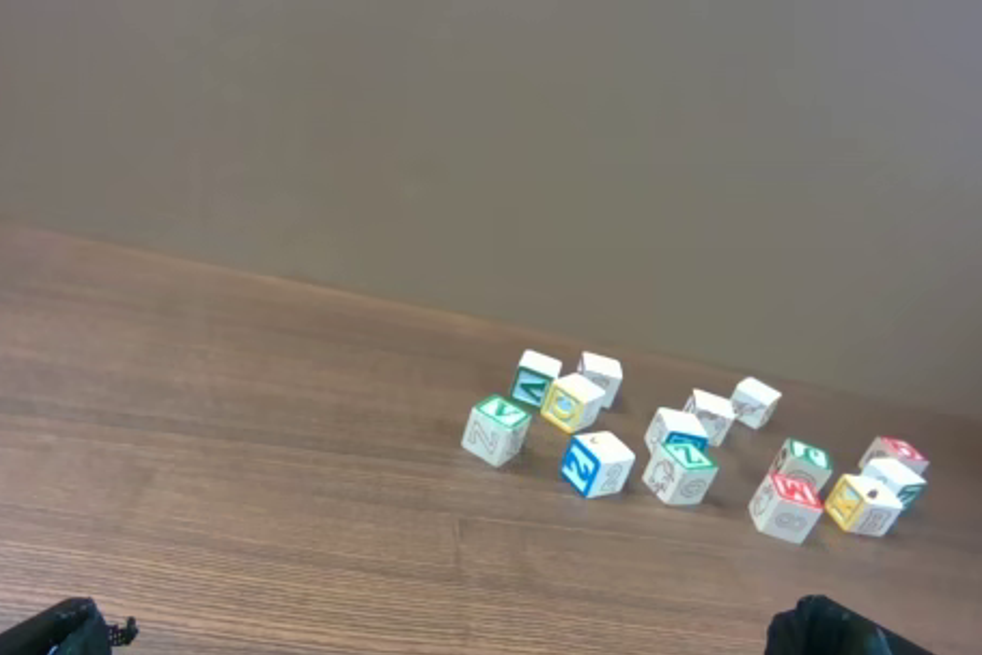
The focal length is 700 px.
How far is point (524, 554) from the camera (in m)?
0.377
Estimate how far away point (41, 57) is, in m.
0.508
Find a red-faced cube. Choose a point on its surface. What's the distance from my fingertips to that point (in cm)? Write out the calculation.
Where the fingertips would meet: at (444, 636), depth: about 9.5 cm
Red-faced cube: at (787, 507), depth: about 44.2 cm
Ahead = object depth - fingertip depth = 44.2 - 9.5 = 34.7 cm
Right of the fingertips: about 21.4 cm
Down from the fingertips: about 4.1 cm
Straight-line distance = sqrt(ahead^2 + right^2 + down^2) = sqrt(34.7^2 + 21.4^2 + 4.1^2) = 41.0 cm
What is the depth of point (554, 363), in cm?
52.4
